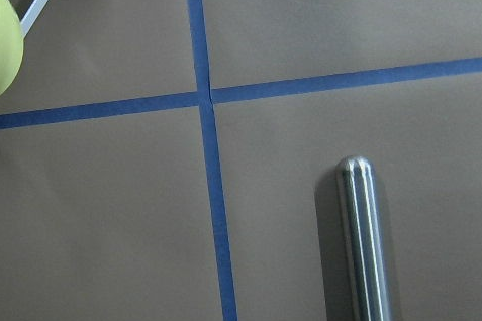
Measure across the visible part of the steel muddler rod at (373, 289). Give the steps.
Physical size ≈ 2.3 cm
Edge pixels: (352, 292), (388, 287)
Size in the image = √((388 − 352)² + (292 − 287)²) = 36 px
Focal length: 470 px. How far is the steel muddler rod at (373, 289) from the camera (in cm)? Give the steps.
Depth = focal length × physical size ÷ size in the image = 470 × 2.3 ÷ 36 = 30.0 cm
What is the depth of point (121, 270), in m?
0.324
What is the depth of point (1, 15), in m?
0.204
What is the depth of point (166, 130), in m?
0.320
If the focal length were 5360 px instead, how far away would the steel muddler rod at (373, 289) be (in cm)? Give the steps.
Depth = focal length × physical size ÷ size in the image = 5360 × 2.3 ÷ 36 = 342.4 cm
